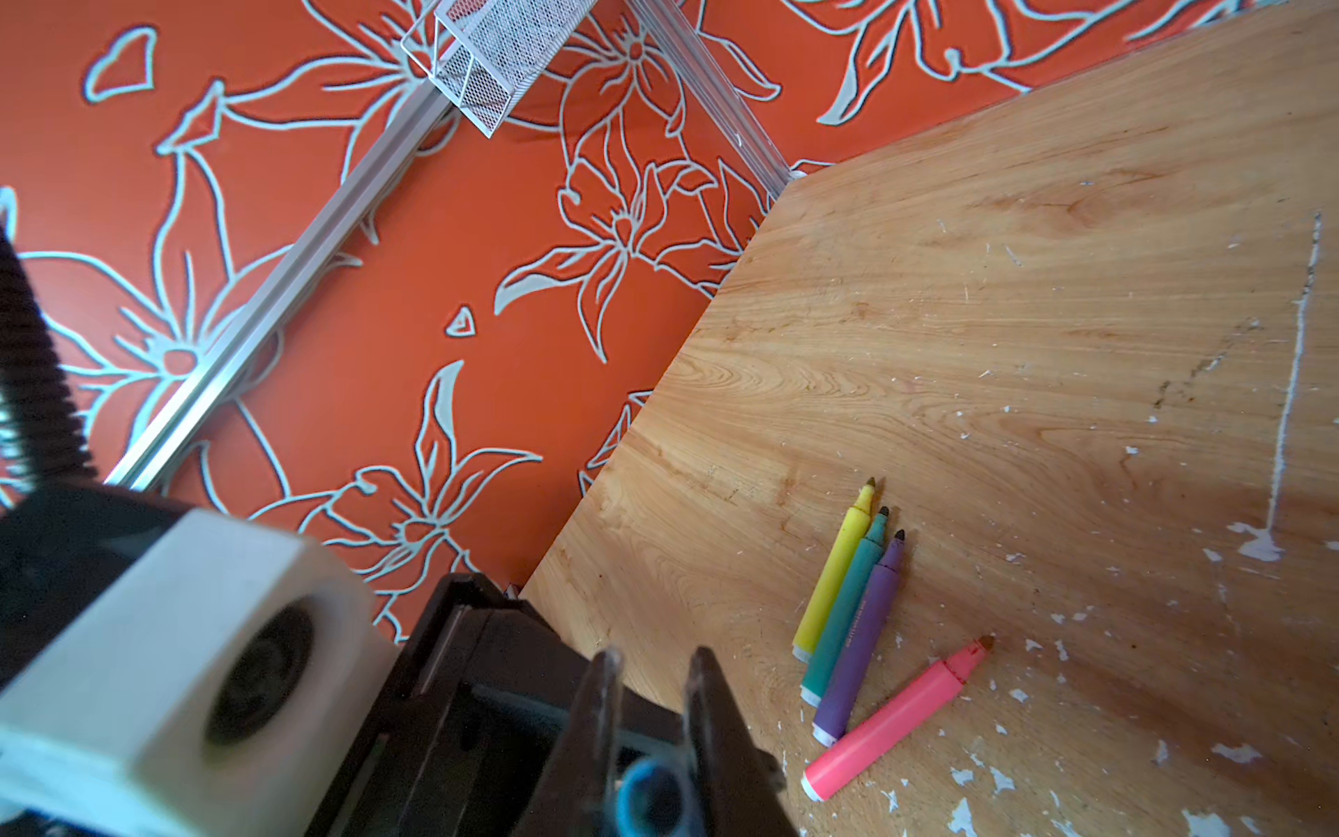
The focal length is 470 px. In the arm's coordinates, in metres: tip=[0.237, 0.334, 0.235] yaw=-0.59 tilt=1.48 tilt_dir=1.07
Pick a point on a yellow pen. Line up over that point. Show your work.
Yellow pen: pixel (835, 572)
Where the gripper would land: below the image
Offset right in the image ≈ -0.031 m
Offset up in the image ≈ 0.144 m
Image right, in the arm's axes = (cos(yaw), sin(yaw)) = (cos(-0.59), sin(-0.59)) = (0.831, -0.556)
Image up, in the arm's axes = (-sin(yaw), cos(yaw)) = (0.556, 0.831)
Move = offset right * image right + offset up * image up = -0.031 * (0.831, -0.556) + 0.144 * (0.556, 0.831) = (0.054, 0.137) m
Target = tip + move = (0.237, 0.334) + (0.054, 0.137) = (0.291, 0.471) m
Distance to move = sqrt(0.054^2 + 0.137^2) = 0.147 m
Lined up already (within 0.02 m)? 0.147 >= 0.02, so no
